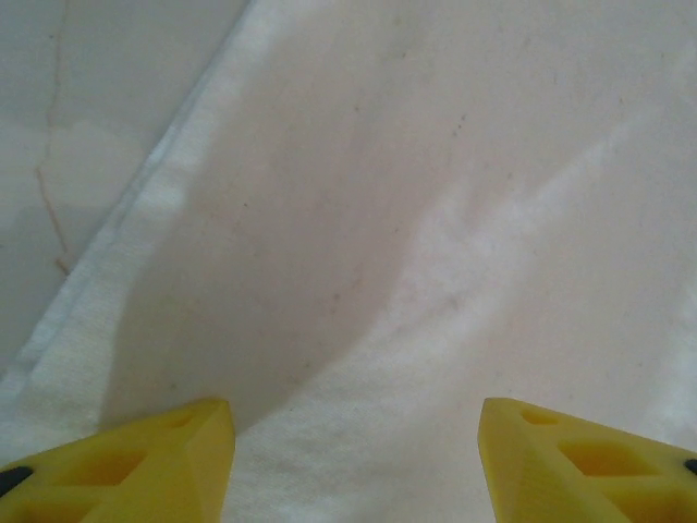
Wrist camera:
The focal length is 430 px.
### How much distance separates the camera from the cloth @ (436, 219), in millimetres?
129 millimetres

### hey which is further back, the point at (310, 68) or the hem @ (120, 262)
the point at (310, 68)

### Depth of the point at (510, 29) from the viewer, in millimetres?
147 millimetres

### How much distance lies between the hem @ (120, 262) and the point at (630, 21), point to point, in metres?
0.230 metres

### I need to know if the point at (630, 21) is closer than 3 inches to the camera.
no

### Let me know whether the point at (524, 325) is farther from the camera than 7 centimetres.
yes

